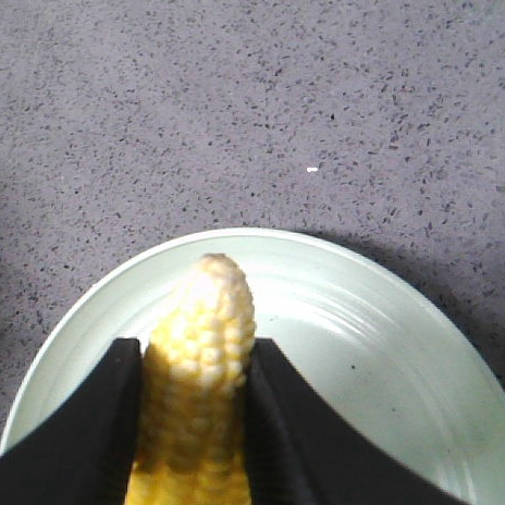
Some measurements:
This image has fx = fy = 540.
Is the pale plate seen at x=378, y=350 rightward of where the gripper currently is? yes
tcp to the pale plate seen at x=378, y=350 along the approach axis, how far 0.060 meters
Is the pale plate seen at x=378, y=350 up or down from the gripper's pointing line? down
